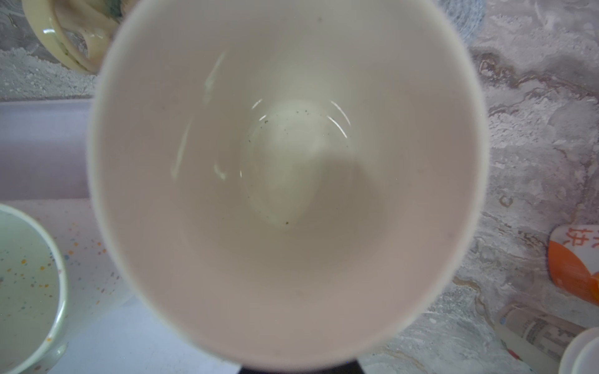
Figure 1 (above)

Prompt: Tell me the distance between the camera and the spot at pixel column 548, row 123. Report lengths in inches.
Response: 9.1 in

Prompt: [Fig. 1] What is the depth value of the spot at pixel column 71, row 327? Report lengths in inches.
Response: 4.7 in

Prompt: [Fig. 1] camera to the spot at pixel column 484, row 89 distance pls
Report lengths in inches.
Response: 9.0 in

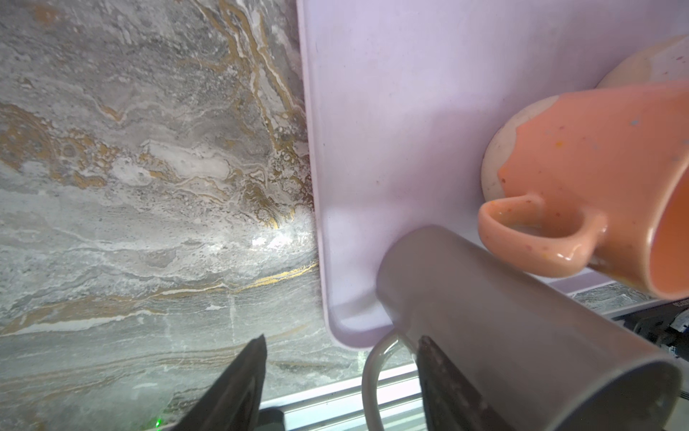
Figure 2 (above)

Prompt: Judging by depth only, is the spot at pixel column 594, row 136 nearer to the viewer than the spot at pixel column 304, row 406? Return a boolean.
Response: true

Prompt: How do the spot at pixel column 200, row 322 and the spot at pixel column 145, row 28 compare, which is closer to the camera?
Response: the spot at pixel column 145, row 28

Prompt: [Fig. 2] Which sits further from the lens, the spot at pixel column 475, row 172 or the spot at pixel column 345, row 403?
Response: the spot at pixel column 345, row 403

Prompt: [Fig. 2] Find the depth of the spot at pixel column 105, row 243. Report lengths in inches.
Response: 5.2 in

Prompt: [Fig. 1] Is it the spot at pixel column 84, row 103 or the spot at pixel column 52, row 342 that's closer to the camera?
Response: the spot at pixel column 52, row 342

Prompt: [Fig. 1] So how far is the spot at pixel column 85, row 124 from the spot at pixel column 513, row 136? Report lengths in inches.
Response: 17.5 in

